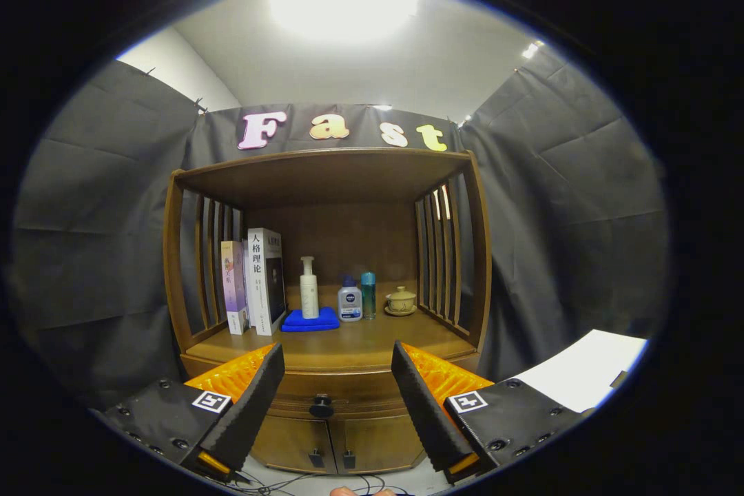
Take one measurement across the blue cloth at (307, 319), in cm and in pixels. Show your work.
Actual size: about 12.2 cm
Edges: (284, 321), (337, 317)
Size in pixels = sqrt((337 - 284)^2 + (321 - 317)^2) = 53 px
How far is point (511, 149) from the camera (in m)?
0.86
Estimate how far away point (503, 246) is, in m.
0.89
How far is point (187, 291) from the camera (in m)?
0.79
